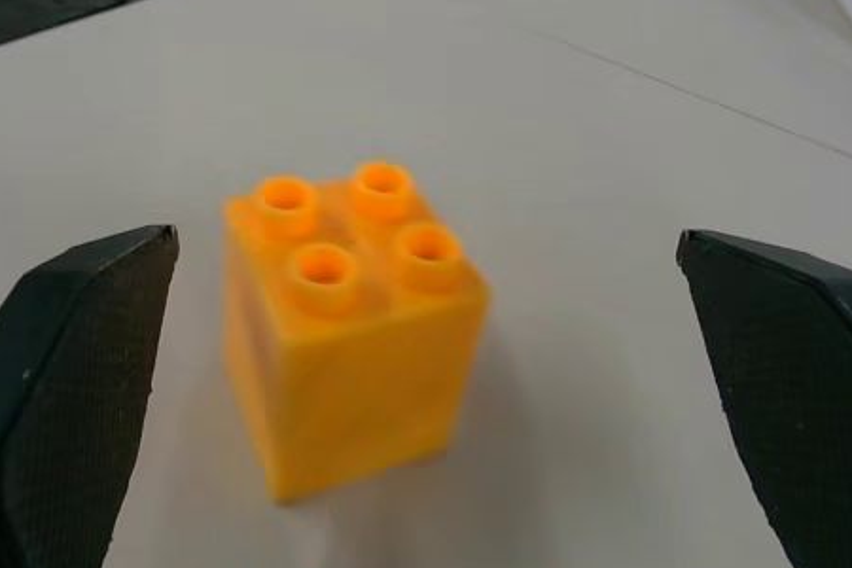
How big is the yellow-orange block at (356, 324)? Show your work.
Actual size ≈ 5.1 cm
Edge pixels: (309, 183), (403, 465)
Apparent size = sqrt((403 - 309)^2 + (465 - 183)^2) = 297 px
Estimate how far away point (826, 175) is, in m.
0.217
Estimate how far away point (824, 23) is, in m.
0.314
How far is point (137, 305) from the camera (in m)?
0.086
